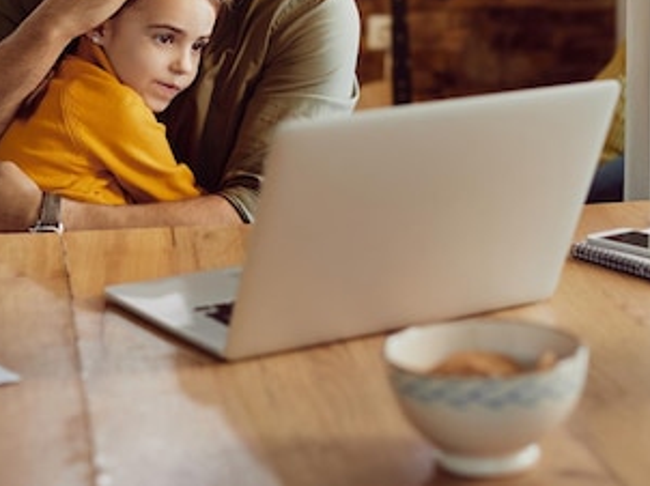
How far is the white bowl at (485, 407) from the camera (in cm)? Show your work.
Edge pixels: (386, 369), (588, 369)
Real span ≈ 15.1 cm
Apparent span = 588 − 386 = 202 px
Focal length ≈ 1820 px
Distance = focal length × real span ÷ apparent span = 1820 × 15.1 ÷ 202 = 136.0 cm
